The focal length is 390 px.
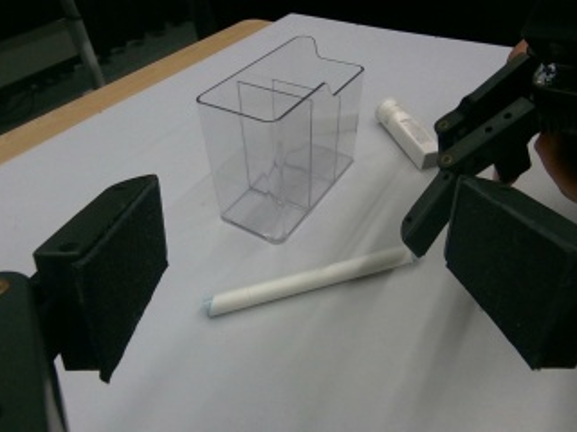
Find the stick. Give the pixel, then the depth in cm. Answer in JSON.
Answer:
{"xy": [307, 279], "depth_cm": 25.4}

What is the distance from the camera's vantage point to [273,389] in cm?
21.4

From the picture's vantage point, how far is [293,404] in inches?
8.20

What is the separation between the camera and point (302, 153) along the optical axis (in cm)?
26.2

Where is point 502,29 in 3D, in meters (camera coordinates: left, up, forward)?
(-0.418, 0.365, 0.771)

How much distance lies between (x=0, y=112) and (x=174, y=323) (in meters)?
2.169

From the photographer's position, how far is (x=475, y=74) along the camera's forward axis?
480 millimetres

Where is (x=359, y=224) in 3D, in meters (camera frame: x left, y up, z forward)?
(-0.055, -0.006, 0.304)

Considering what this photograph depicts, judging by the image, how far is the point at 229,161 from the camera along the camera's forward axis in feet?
0.852

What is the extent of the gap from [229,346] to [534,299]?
7.44 inches

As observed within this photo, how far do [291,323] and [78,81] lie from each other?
2.267 metres

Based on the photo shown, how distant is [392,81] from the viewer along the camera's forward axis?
0.474 meters

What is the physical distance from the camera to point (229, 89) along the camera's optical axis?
266 millimetres

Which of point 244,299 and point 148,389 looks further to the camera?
point 244,299

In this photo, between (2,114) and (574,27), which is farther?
(2,114)

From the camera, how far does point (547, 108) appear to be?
18.3cm

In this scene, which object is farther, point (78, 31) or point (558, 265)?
point (78, 31)

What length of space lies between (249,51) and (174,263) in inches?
15.46
